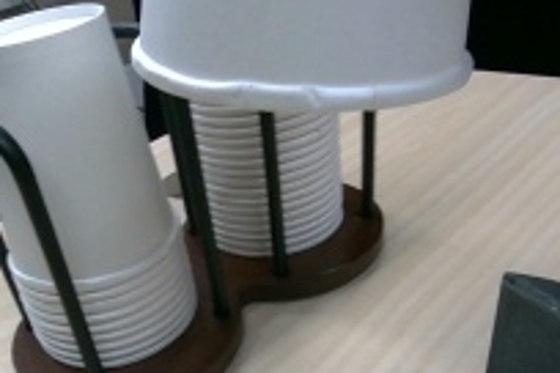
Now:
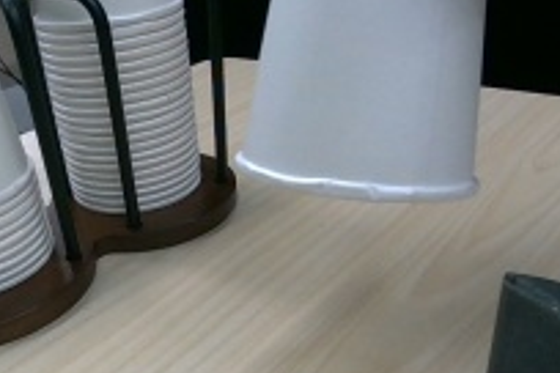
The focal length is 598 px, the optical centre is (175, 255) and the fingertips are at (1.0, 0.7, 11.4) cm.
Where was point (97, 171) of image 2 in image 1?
[241, 214]
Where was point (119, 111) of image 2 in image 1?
[272, 156]
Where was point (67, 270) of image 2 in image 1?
[217, 329]
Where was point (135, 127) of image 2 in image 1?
[283, 168]
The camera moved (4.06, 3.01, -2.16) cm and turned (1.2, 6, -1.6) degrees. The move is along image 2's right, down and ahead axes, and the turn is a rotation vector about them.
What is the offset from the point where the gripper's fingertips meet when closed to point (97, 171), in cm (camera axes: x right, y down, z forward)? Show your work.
In image 1: (241, 214)
Lens distortion: small
With the camera's turn undone = (241, 214) rotated by (-1.2, -6, 1.6) degrees = (179, 228)
Disparity in x = 179 − 97 = 82 px
Pixels from centre = 179 − 175 = 4 px
Depth = (focal length × move right − pixels from centre × move ahead) ÷ disparity = (598 × 4.06 − 4 × (-2.16)) ÷ 82 = (2427.88 − (-8.64)) ÷ 82 = 2436.52 ÷ 82 = 29.7 cm
Right of the camera = (x − centre x) × depth ÷ focal length = (97 − 175) × 29.7 ÷ 598 = -3.9 cm
Down from the camera = (y − centre y) × depth ÷ focal length = (171 − 255) × 29.7 ÷ 598 = -4.2 cm
Offset = (right, down, depth) − fingertips = (-3.9, -4.2, 29.7) − (1.0, 0.7, 11.4) = (-4.9, -4.9, 18.3) cm
If I closed now, would that point be between the fingertips? no
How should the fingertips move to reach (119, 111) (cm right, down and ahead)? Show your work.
In image 1: (272, 156)
Lens distortion: small
With the camera's turn undone = (272, 156) rotated by (-1.2, -6, 1.6) degrees = (211, 172)
Disparity in x = 211 − 119 = 92 px
Pixels from centre = 211 − 175 = 36 px
Depth = (focal length × move right − pixels from centre × move ahead) ÷ disparity = (598 × 4.06 − 36 × (-2.16)) ÷ 92 = (2427.88 − (-77.76)) ÷ 92 = 2505.64 ÷ 92 = 27.2 cm
Right of the camera = (x − centre x) × depth ÷ focal length = (119 − 175) × 27.2 ÷ 598 = -2.5 cm
Down from the camera = (y − centre y) × depth ÷ focal length = (111 − 255) × 27.2 ÷ 598 = -6.5 cm
Offset = (right, down, depth) − fingertips = (-2.5, -6.5, 27.2) − (1.0, 0.7, 11.4) = (-3.5, -7.2, 15.8) cm
If I closed now, would that point be between the fingertips? no
